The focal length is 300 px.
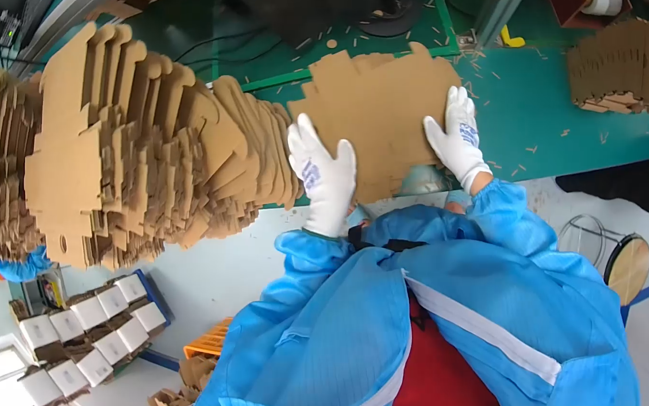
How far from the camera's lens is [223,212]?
525mm

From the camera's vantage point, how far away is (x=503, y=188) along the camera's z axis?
1.177 ft

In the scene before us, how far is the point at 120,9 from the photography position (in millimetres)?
665

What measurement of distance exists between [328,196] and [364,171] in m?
0.13

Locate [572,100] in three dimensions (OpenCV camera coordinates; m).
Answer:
(0.571, -0.213, 0.471)

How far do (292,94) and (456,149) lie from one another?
0.41 m

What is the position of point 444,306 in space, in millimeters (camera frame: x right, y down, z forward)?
(87, 78, 197)

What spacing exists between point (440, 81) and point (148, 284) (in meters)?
2.13

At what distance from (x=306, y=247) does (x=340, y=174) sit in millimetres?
110

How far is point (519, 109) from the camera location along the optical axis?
0.52m

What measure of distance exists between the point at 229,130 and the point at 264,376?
0.33 m

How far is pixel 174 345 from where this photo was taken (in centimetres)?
188.2

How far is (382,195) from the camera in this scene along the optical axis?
51.6cm

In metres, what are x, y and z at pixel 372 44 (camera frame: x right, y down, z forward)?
(0.108, -0.350, 0.587)

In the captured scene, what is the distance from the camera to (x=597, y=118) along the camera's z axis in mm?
464

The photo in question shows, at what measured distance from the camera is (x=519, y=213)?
13.18 inches

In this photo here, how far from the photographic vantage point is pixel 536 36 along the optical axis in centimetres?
48.1

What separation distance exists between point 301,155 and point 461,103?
0.926 feet
